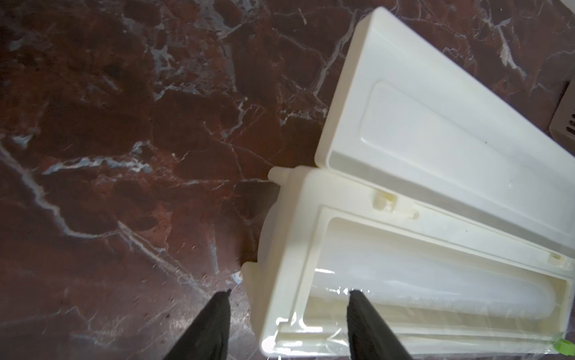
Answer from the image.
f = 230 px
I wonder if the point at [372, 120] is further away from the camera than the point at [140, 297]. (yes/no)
No
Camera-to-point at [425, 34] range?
22.8 cm
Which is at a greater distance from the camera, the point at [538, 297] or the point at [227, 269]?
The point at [538, 297]
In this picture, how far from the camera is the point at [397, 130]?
12.7 cm
